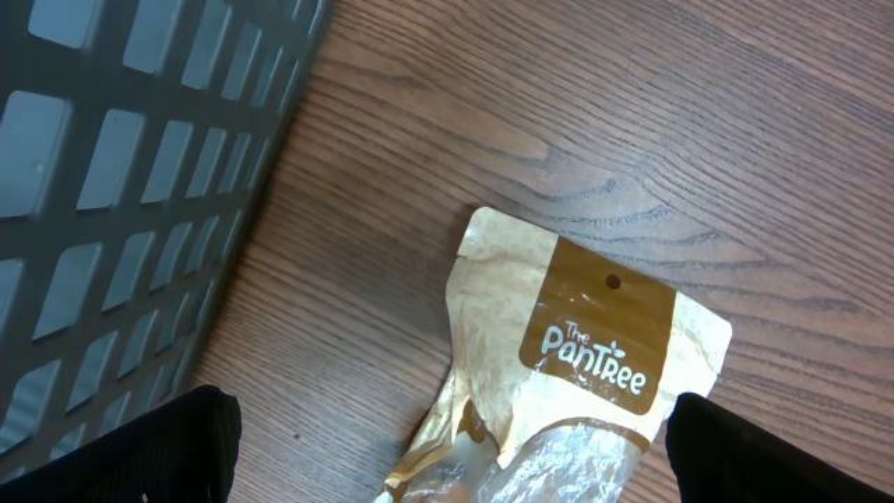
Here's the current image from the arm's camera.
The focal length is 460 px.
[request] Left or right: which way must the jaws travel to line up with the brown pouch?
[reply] right
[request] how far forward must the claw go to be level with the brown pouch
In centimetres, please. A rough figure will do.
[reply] 10 cm
